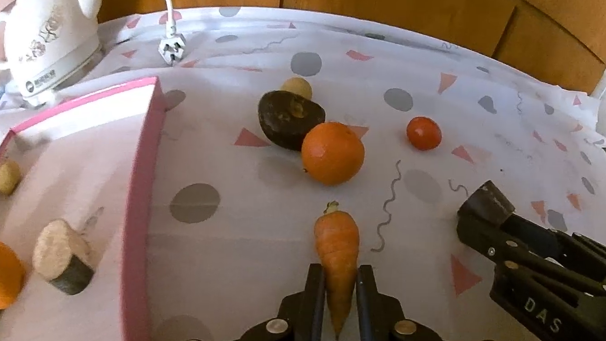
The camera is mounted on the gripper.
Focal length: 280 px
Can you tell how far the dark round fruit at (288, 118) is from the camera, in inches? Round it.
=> Approximately 7 inches.
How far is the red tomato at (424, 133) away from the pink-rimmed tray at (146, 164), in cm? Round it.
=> Approximately 20 centimeters.
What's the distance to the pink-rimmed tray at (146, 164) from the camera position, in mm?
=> Approximately 139 millimeters.
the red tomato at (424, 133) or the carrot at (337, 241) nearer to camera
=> The carrot.
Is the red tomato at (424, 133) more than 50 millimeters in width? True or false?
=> False.
